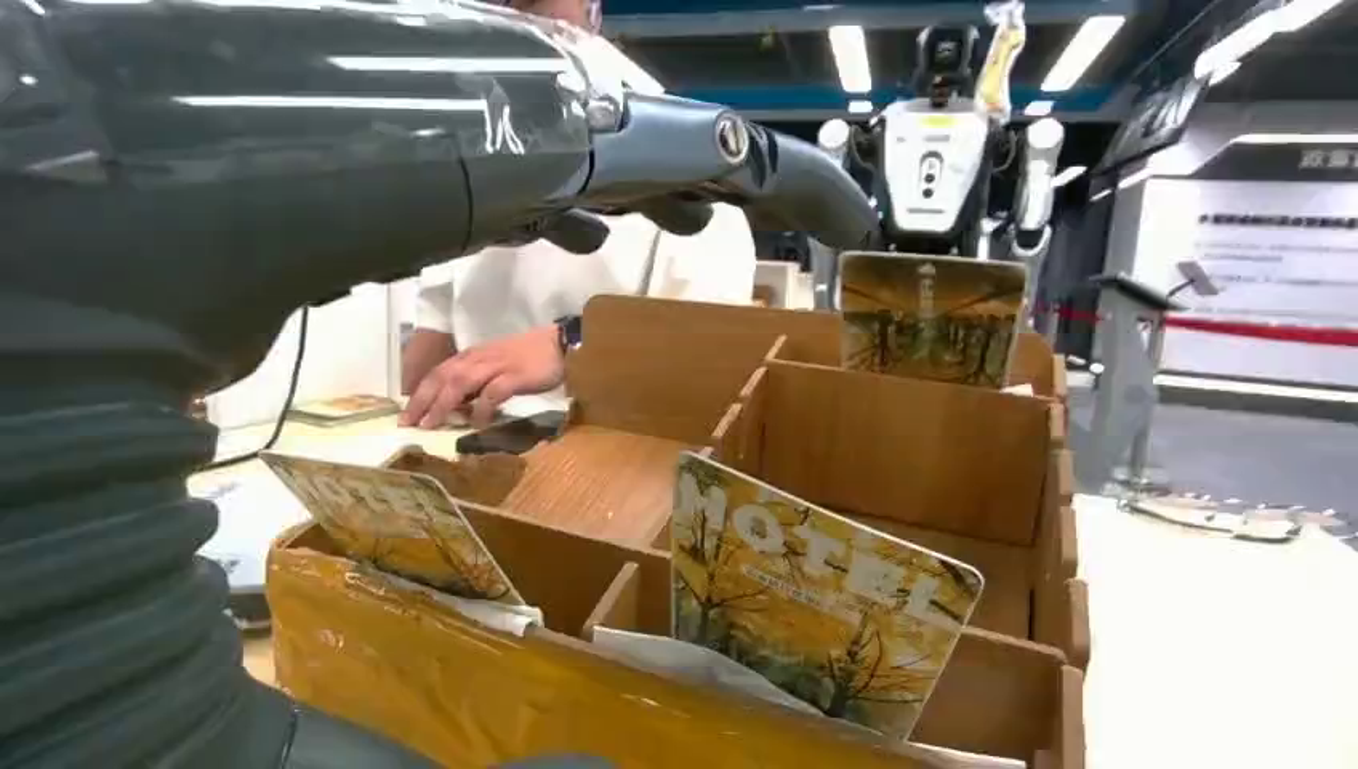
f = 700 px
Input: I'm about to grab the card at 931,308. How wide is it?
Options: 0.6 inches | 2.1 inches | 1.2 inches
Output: 2.1 inches
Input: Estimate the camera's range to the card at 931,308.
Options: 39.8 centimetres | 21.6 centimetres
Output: 21.6 centimetres
